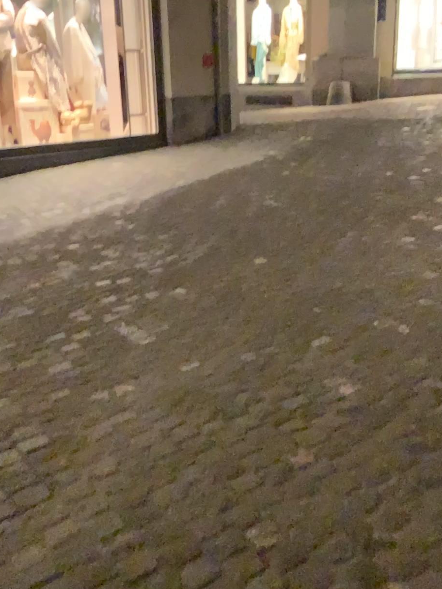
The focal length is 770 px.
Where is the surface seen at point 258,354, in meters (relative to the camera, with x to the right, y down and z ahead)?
(0.15, 0.25, 3.14)

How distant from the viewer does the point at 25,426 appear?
2.81 meters

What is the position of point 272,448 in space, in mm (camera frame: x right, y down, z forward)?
(164, 491, 2419)

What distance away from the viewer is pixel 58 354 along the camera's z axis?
345 cm

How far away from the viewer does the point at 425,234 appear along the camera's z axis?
4.54 m

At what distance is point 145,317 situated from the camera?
12.3 feet

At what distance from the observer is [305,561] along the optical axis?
6.17ft

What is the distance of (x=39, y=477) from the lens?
244 cm

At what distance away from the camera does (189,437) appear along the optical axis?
101 inches

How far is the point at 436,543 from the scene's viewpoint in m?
1.87

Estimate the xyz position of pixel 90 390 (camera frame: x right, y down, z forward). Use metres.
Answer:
(-0.51, 0.38, 3.04)

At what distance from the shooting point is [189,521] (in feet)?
6.91
